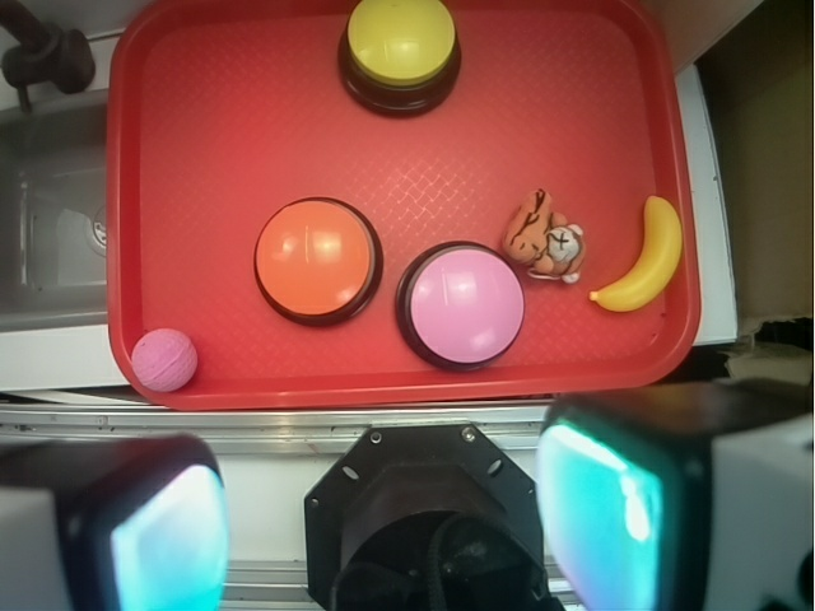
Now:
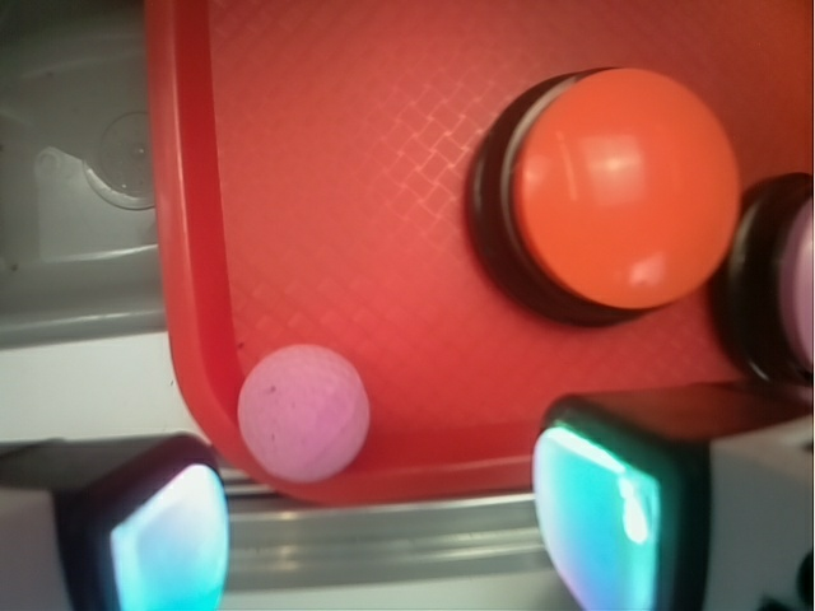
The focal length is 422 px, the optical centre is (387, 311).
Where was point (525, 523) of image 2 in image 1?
[283, 436]
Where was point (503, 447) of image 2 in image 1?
[266, 388]
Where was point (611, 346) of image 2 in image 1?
[334, 340]
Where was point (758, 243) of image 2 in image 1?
[405, 286]
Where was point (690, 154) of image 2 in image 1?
[343, 242]
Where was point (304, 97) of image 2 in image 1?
[187, 209]
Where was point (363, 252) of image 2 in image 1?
[207, 286]
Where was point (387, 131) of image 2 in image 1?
[224, 227]
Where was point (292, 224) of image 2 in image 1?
[175, 271]
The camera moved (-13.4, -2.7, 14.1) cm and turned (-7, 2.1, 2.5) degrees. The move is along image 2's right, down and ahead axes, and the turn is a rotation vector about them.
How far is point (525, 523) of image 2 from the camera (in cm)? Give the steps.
Match in image 1: (283, 436)
Lens distortion: small
Corrected for the turn = (283, 436) rotated by (7, -2.1, -2.5) degrees = (274, 387)
Shift in x = 274 - 525 = -251 px
Pixels from centre = 274 - 387 = -113 px
Depth = (focal length * move right - pixels from centre * move ahead) / shift = (422 * (-13.4) - (-113) * 14.1) / (-251) = (-5654.8 - (-1593.3)) / (-251) = -4061.5 / (-251) = 16.2 cm
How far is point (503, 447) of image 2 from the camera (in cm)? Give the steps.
Match in image 1: (266, 388)
Lens distortion: small
Corrected for the turn = (266, 388) rotated by (7, -2.1, -2.5) degrees = (253, 342)
Shift in x = 253 - 503 = -250 px
Pixels from centre = 253 - 387 = -134 px
Depth = (focal length * move right - pixels from centre * move ahead) / shift = (422 * (-13.4) - (-134) * 14.1) / (-250) = (-5654.8 - (-1889.4)) / (-250) = -3765.4 / (-250) = 15.1 cm
